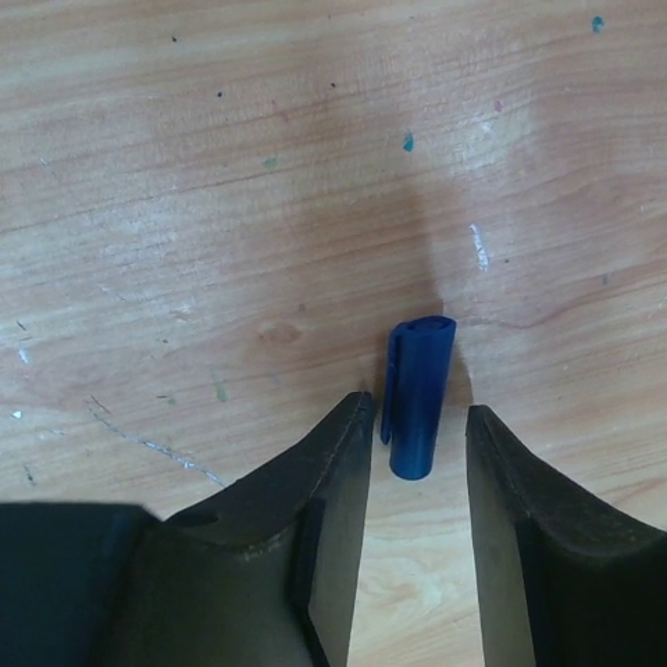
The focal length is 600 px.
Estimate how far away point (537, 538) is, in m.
0.066
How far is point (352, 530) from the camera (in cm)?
12.5
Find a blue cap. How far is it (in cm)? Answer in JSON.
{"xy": [414, 378], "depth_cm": 14.1}
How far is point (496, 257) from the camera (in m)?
0.141
